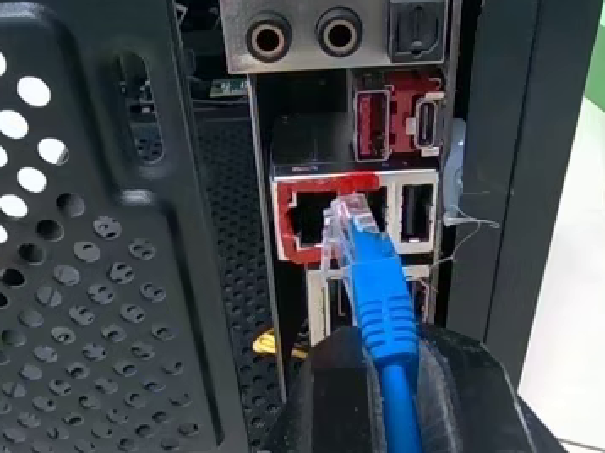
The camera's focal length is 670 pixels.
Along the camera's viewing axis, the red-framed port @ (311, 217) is 137 millimetres out.
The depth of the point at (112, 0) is 111 millimetres.
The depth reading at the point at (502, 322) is 147 millimetres.
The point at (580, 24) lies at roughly 112 millimetres from the camera.
